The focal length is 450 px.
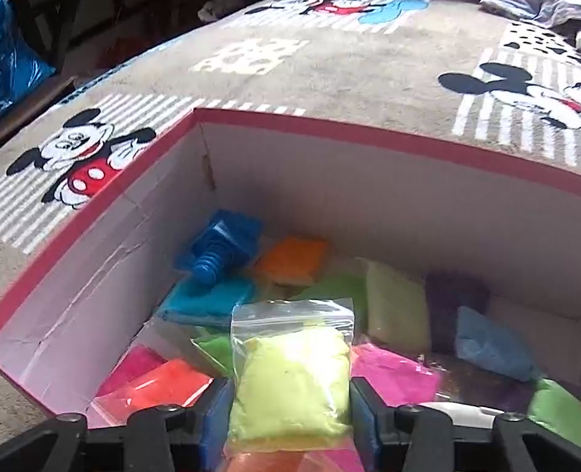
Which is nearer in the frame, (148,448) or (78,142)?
(148,448)

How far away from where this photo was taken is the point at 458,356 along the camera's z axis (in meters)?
0.22

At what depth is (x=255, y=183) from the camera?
0.31 meters

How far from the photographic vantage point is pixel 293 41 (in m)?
0.68

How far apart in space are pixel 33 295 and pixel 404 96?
437mm

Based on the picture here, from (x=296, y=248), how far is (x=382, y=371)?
12.7 centimetres

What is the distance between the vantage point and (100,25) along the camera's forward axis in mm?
1654

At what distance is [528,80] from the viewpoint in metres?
0.52

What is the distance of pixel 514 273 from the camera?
25.2 centimetres

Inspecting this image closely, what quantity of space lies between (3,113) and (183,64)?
0.66 m

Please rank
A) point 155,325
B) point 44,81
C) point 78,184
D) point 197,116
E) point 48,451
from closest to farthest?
point 48,451 < point 155,325 < point 197,116 < point 78,184 < point 44,81

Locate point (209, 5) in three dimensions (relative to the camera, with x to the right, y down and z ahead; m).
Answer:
(-0.303, -0.892, 1.563)

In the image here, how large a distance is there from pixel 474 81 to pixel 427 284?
1.194ft

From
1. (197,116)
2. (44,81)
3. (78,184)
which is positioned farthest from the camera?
(44,81)

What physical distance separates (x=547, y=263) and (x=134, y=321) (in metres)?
0.26

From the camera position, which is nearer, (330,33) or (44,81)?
(330,33)

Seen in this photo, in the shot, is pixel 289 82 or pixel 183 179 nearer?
pixel 183 179

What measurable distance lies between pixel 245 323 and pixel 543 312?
0.692 feet

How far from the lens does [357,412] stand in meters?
0.11

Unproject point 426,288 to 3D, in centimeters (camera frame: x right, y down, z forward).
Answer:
(8.4, 3.1, 27.2)

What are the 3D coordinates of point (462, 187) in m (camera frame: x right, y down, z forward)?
(0.094, -0.028, 0.236)

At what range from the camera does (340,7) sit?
818 mm

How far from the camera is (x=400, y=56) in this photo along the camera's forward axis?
0.59 m
